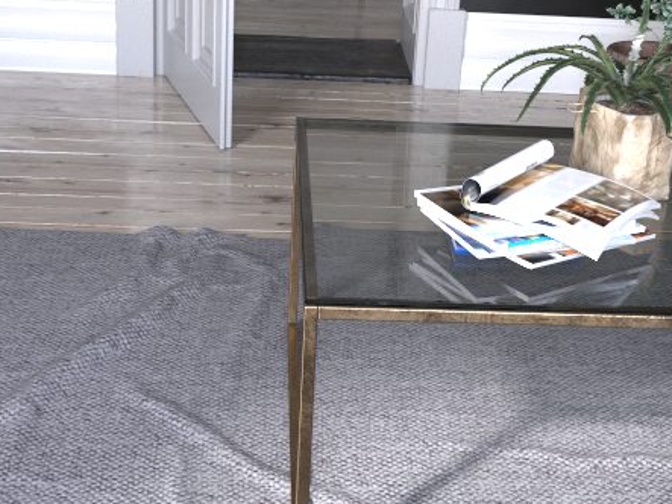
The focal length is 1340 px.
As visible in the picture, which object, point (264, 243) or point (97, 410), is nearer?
point (97, 410)

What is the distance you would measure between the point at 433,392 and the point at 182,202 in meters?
1.43

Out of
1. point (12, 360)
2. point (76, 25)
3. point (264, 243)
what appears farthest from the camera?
point (76, 25)

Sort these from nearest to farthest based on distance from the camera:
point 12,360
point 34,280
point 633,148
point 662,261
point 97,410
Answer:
point 662,261
point 633,148
point 97,410
point 12,360
point 34,280

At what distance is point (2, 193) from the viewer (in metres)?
4.29

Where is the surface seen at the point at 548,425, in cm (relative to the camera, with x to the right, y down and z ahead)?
(48, 39, 302)

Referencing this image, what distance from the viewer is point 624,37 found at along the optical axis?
18.9ft

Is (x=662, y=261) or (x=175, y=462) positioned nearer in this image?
(x=662, y=261)

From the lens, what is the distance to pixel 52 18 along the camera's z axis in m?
5.63

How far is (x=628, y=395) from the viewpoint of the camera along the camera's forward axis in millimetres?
3183

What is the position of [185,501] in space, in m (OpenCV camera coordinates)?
(-0.30, 0.49, 2.65)

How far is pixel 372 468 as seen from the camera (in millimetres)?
2817

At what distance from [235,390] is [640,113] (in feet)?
3.63

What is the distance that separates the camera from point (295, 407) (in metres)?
3.00

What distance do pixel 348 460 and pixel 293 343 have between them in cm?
53

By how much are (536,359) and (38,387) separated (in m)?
1.21

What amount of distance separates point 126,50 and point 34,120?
0.76m

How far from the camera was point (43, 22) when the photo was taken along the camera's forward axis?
5633mm

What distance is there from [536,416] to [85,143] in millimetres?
2337

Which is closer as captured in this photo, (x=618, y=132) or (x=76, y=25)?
(x=618, y=132)

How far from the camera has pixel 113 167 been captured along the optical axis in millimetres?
4586

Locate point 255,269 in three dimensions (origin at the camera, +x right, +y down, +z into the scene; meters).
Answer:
(-0.22, 0.05, 3.78)

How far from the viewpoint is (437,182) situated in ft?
9.28
